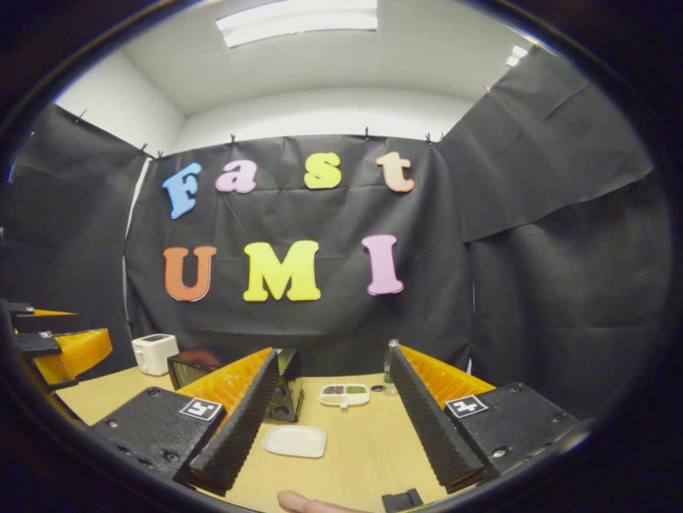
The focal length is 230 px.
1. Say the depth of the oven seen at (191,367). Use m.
0.423 m
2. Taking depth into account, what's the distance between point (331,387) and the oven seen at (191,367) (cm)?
43.9 cm
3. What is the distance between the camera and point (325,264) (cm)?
98.2 cm
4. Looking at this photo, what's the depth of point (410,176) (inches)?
43.1 in
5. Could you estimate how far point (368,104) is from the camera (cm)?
138.5 cm
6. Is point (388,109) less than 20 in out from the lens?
no
